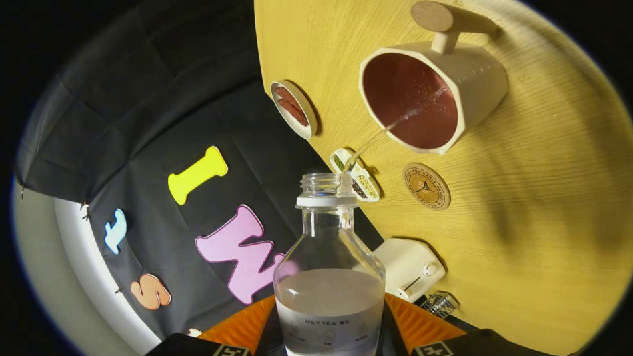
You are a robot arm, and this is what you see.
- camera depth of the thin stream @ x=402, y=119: 16.0 centimeters
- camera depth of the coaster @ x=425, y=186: 32.4 centimeters
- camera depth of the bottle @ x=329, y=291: 8.7 centimeters
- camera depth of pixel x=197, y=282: 67.8 centimeters
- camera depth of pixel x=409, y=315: 9.0 centimeters
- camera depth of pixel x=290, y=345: 8.7 centimeters
